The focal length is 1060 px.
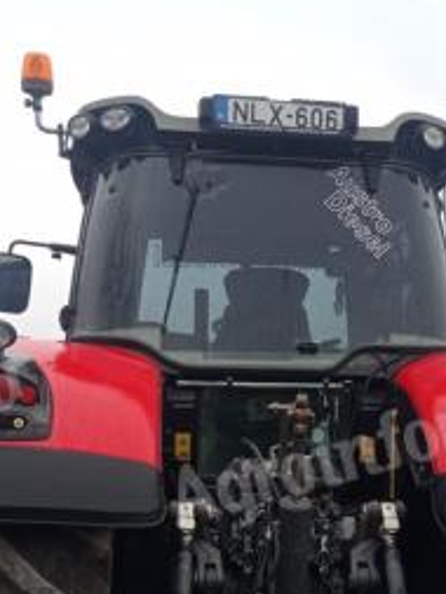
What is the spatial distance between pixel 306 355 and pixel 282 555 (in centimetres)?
98

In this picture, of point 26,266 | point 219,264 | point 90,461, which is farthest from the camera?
point 26,266

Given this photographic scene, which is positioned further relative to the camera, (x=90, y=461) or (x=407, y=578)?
(x=407, y=578)

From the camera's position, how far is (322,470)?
117 inches

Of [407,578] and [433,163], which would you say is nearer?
[407,578]

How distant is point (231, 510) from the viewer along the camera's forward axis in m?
2.85

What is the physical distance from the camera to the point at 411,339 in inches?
143

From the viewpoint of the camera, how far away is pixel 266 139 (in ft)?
12.3

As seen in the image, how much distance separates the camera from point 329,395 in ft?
10.9

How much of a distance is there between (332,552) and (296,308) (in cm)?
105

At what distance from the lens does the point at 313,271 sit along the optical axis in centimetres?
367

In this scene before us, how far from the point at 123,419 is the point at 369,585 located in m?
0.78

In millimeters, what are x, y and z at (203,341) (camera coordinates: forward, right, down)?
(3525, -65, 148)

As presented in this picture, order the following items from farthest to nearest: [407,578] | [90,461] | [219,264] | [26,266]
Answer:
[26,266], [219,264], [407,578], [90,461]

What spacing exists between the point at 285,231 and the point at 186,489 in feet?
3.63

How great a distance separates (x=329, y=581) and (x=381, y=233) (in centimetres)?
145

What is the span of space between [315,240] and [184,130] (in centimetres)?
58

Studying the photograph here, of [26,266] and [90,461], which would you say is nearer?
[90,461]

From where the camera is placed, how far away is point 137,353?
3440 millimetres

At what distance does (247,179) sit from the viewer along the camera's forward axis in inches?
148

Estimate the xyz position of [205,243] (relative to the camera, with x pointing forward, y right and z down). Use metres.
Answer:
(3.65, -0.06, -0.18)

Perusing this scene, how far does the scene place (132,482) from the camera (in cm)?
250

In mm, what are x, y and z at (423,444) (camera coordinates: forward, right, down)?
(2807, 541, 396)
